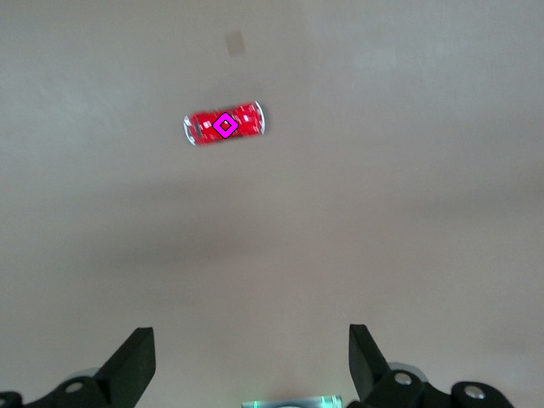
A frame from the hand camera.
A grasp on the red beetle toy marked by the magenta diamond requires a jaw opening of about 4.1cm.
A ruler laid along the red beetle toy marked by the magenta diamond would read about 11.9cm.
